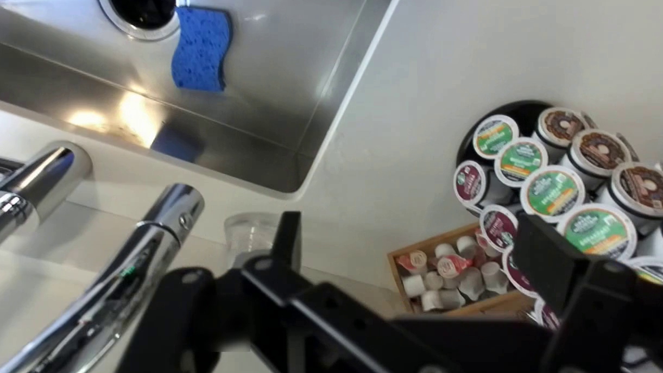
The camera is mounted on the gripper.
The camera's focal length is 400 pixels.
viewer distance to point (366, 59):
441 mm
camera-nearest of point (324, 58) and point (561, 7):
point (561, 7)
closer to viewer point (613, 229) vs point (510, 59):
point (613, 229)
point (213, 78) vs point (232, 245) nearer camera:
point (232, 245)
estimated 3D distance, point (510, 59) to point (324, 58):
268 mm
